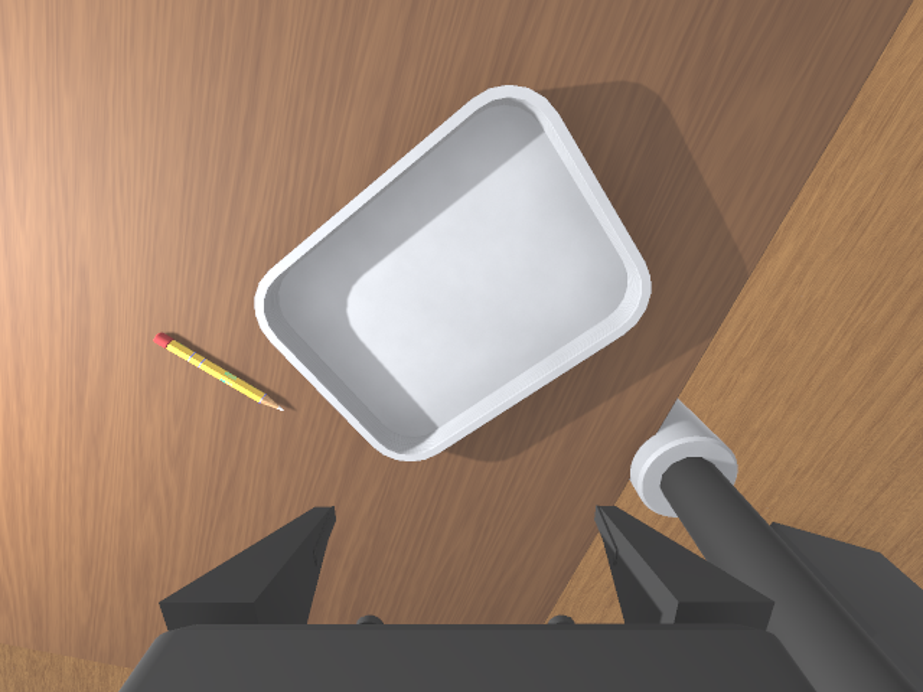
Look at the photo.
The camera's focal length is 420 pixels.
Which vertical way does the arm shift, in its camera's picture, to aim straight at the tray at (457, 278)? up
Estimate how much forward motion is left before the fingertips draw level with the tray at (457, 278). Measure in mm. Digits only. 223
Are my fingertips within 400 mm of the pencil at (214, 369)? Yes
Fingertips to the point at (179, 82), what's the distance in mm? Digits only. 333
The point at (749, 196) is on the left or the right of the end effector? right
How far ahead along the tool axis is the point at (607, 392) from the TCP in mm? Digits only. 231
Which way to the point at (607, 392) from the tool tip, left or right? right
